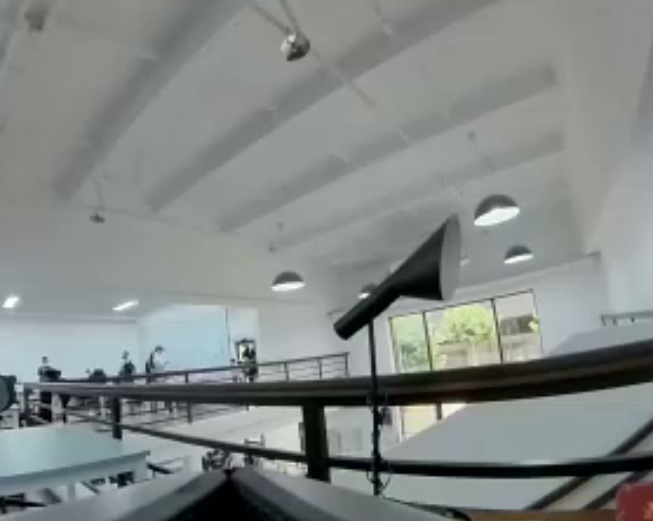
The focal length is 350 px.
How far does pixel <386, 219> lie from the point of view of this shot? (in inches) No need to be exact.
That's 241 in.

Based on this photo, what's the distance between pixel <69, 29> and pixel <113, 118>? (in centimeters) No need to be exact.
About 119 cm.

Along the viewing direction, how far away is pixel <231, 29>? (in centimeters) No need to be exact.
259 cm.

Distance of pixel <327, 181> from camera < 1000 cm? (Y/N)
Y

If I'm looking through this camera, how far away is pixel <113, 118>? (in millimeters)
The camera is 3147 mm from pixel <113, 118>.

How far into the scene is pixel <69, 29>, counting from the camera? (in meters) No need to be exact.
Pixel <69, 29> sits about 2.03 m away.

